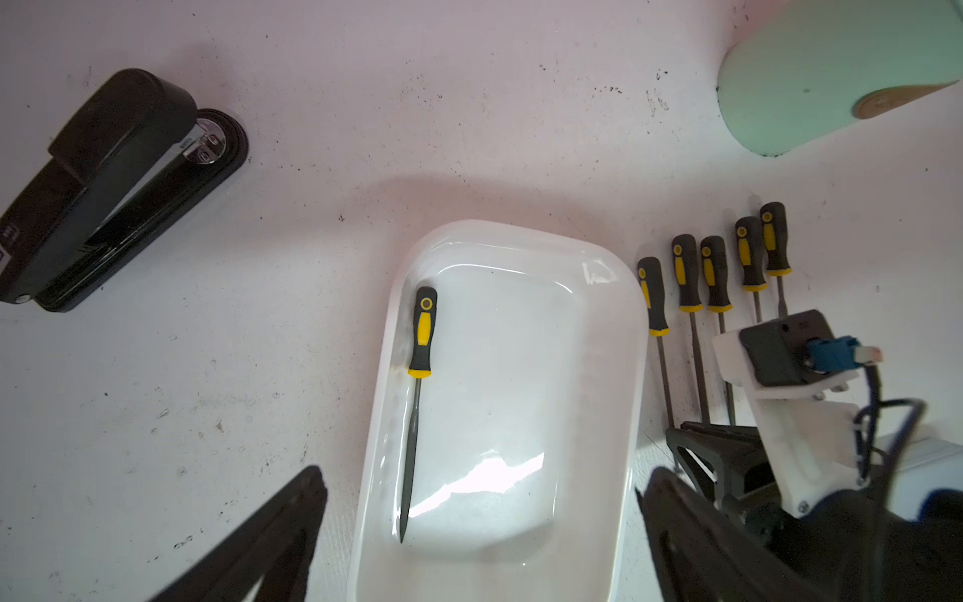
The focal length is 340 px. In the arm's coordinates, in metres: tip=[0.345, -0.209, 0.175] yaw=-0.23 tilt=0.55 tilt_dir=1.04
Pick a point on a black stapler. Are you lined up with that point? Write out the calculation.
Black stapler: at (114, 187)
Going straight down, the gripper lands at: (444, 379)
Offset right in the image: about -0.188 m
Offset up in the image: about 0.112 m
Image right, in the arm's axes = (cos(yaw), sin(yaw)) = (cos(-0.23), sin(-0.23)) = (0.974, -0.228)
Image up, in the arm's axes = (-sin(yaw), cos(yaw)) = (0.228, 0.974)
Move = offset right * image right + offset up * image up = -0.188 * (0.974, -0.228) + 0.112 * (0.228, 0.974) = (-0.158, 0.152) m
New position = tip + move = (0.345, -0.209) + (-0.158, 0.152) = (0.187, -0.057) m
Length of the move = sqrt((-0.158)^2 + 0.152^2) = 0.219 m
Lined up (within 0.02 m)? 0.219 >= 0.02, so no
